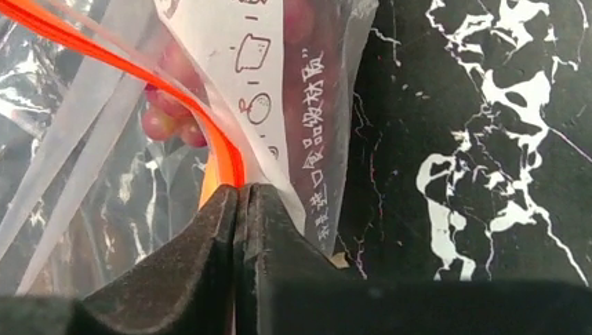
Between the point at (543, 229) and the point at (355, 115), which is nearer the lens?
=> The point at (543, 229).
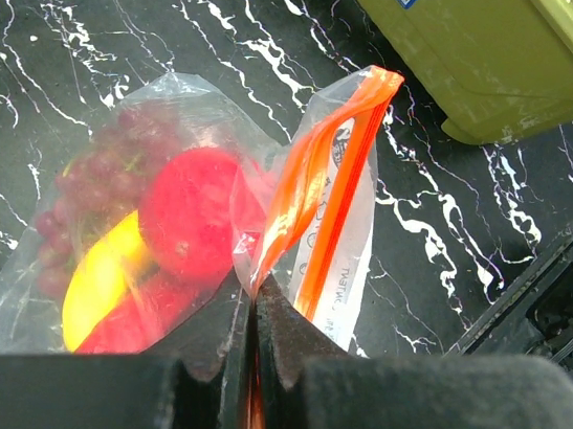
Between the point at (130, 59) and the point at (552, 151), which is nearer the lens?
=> The point at (130, 59).
